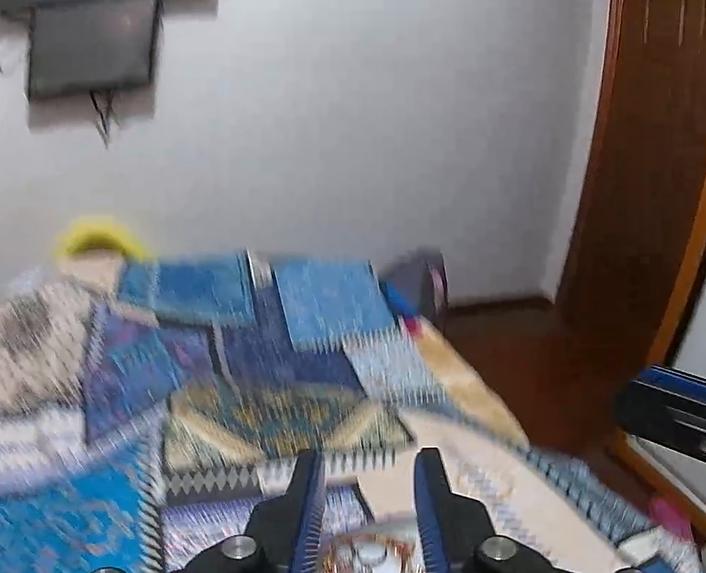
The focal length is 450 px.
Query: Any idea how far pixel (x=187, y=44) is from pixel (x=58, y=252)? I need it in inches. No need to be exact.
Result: About 30in.
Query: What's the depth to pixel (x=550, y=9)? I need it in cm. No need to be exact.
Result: The camera is 160cm from pixel (x=550, y=9).
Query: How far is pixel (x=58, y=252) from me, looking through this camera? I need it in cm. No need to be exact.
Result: I'd estimate 123cm.
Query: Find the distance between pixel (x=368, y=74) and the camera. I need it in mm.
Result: The depth is 1448mm.
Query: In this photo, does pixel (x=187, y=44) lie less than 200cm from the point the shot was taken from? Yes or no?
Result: yes
